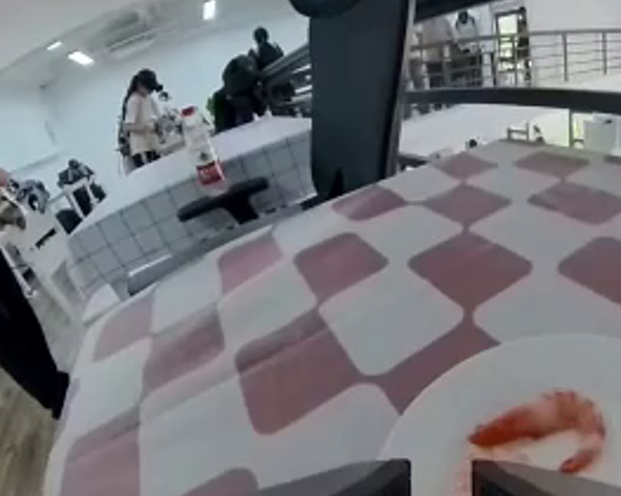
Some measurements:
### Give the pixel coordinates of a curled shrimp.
(x=544, y=428)

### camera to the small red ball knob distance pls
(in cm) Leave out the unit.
Not in view.

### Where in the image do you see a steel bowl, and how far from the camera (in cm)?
Steel bowl not found.

